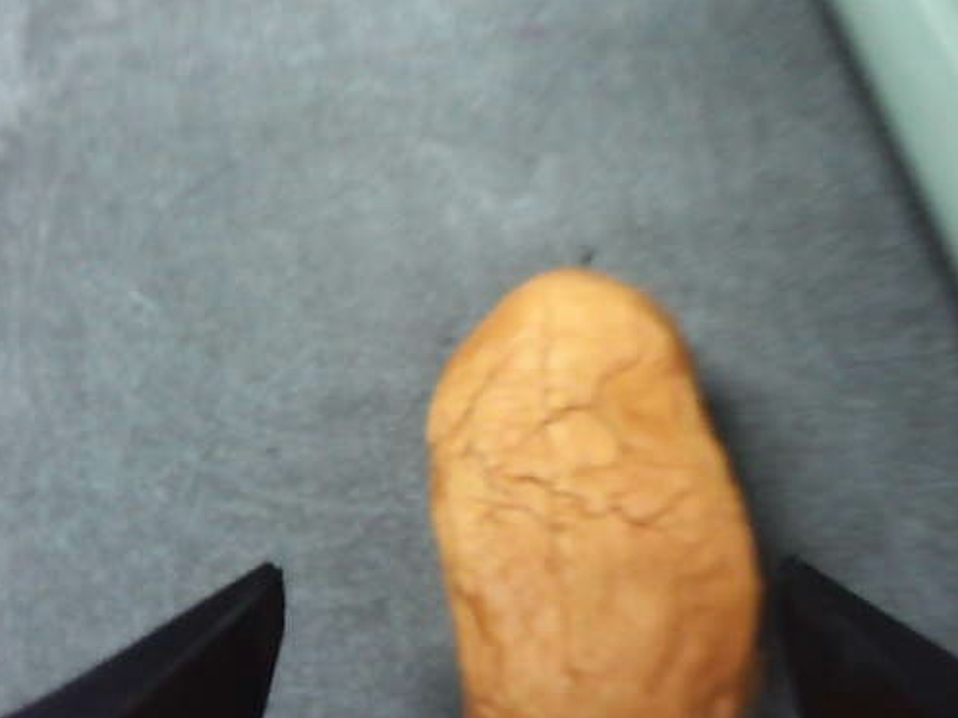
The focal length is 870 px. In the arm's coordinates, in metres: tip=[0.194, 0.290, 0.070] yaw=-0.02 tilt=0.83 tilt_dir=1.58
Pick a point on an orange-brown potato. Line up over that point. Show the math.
Orange-brown potato: at (595, 539)
Where the gripper would land: (536, 591)
Gap right in the picture ≈ 0.008 m
Gap up in the picture ≈ 0.007 m
Picture right, in the arm's axes = (cos(yaw), sin(yaw)) = (cos(-0.02), sin(-0.02)) = (1.000, -0.020)
Picture up, in the arm's axes = (-sin(yaw), cos(yaw)) = (0.020, 1.000)
Move = gap right · picture right + gap up · picture up = 0.008 · (1.000, -0.020) + 0.007 · (0.020, 1.000) = (0.008, 0.007) m
Goal = tip + move = (0.194, 0.290) + (0.008, 0.007) = (0.202, 0.297) m
Distance to move = √(0.008² + 0.007²) = 0.011 m
Already lined up (within 0.02 m)? 0.011 < 0.02, so yes
